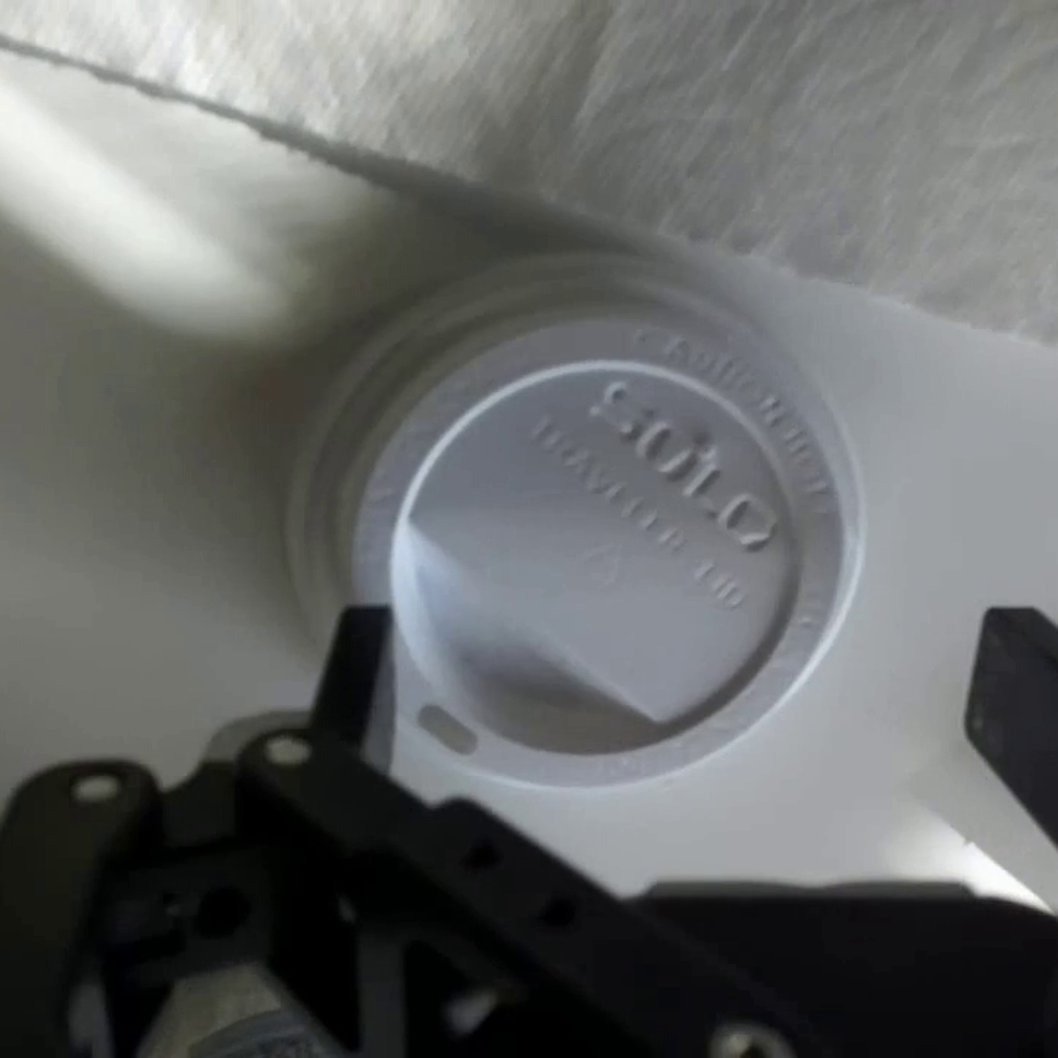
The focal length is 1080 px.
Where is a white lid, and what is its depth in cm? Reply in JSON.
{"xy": [576, 479], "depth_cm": 15.8}
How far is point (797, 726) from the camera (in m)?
0.19
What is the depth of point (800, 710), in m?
0.19
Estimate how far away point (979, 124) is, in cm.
15.5
